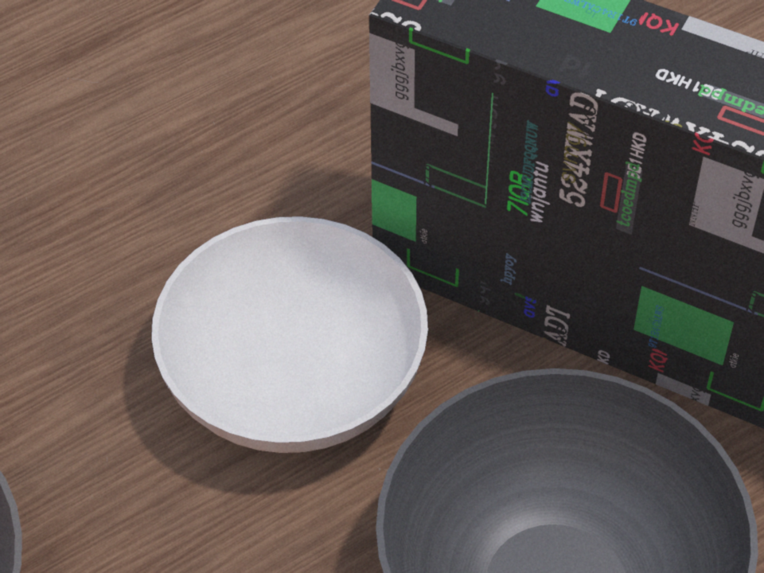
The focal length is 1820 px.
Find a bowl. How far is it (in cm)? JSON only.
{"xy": [290, 333], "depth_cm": 90.6}
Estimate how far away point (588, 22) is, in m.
0.78
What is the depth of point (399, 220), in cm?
89.1
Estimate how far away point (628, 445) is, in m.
0.83
